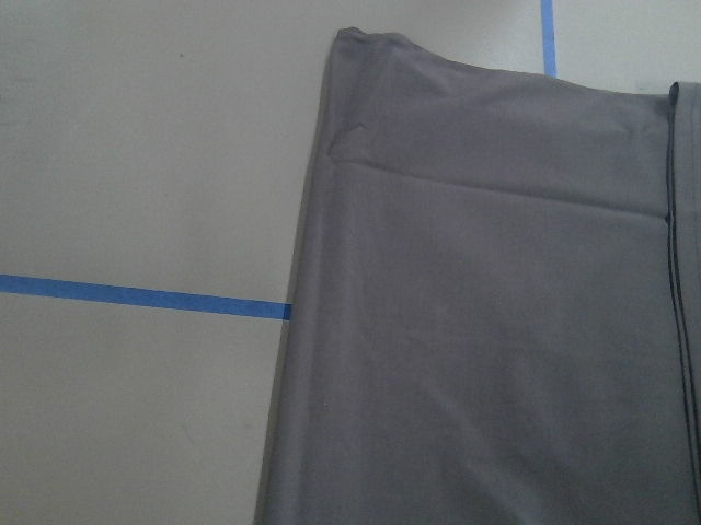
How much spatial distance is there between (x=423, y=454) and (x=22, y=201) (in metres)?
0.282

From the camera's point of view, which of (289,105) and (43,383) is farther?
(289,105)

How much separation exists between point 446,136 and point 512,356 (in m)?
0.159

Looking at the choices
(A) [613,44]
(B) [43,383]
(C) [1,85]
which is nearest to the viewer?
(B) [43,383]

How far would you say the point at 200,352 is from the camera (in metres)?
0.297

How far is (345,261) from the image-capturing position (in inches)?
12.79

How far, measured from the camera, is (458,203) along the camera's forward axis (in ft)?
1.146

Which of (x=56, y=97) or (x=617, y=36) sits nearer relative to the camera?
(x=56, y=97)

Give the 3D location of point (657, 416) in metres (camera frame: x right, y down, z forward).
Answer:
(0.200, 0.098, 0.331)

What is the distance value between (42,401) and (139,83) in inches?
8.08

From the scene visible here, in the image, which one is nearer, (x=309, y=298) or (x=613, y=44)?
(x=309, y=298)

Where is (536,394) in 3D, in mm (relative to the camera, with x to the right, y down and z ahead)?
(117, 82, 322)

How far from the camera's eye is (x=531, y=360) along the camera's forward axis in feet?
1.076

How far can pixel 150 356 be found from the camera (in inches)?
11.51

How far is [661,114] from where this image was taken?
401 mm

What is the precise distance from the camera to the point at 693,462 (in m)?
0.325

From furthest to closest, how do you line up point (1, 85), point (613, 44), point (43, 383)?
point (613, 44) → point (1, 85) → point (43, 383)

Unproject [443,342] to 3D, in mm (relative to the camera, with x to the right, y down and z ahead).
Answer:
(58, 49, 322)

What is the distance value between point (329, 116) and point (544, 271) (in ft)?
0.597

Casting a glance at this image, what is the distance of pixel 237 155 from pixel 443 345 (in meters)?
0.181

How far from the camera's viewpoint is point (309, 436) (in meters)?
0.294

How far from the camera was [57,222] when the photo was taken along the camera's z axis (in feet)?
0.996

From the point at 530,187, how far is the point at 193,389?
0.859 ft
